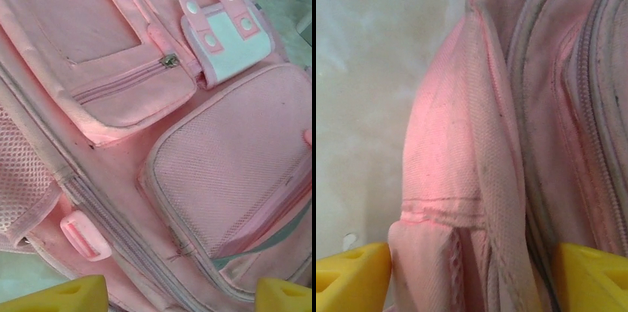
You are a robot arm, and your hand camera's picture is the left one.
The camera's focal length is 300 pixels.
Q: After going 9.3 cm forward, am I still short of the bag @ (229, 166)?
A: Yes.
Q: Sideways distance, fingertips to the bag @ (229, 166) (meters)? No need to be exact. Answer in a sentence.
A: Taken left-right from the claw, the bag @ (229, 166) is located 0.04 m to the right.
